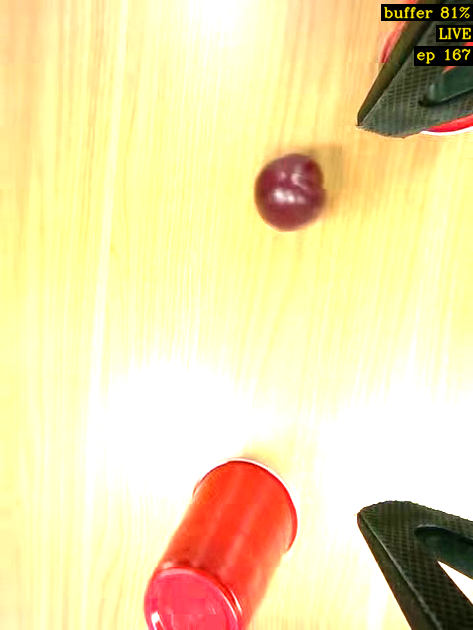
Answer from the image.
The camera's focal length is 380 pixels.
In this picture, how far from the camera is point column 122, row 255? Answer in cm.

34.6 cm

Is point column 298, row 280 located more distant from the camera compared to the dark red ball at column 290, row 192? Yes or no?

Yes

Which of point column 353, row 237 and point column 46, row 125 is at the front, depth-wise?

Point column 353, row 237

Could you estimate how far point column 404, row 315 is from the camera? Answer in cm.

28.2 cm

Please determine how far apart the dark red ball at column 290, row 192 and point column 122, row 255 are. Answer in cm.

16.7 cm

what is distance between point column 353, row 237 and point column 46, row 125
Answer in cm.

30.5 cm

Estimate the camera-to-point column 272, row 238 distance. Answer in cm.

30.6 cm

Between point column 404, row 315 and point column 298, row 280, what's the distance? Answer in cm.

8.4 cm

